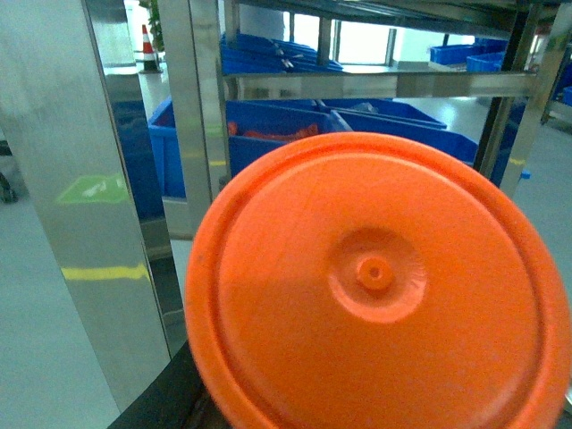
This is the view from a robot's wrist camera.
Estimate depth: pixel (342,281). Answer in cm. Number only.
7.0
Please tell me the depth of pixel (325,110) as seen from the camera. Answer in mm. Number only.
1114
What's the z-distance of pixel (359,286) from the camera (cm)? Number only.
6.9
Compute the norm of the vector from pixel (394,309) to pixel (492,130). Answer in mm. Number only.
845
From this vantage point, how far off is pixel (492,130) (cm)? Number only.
77.3
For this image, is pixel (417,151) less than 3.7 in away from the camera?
yes
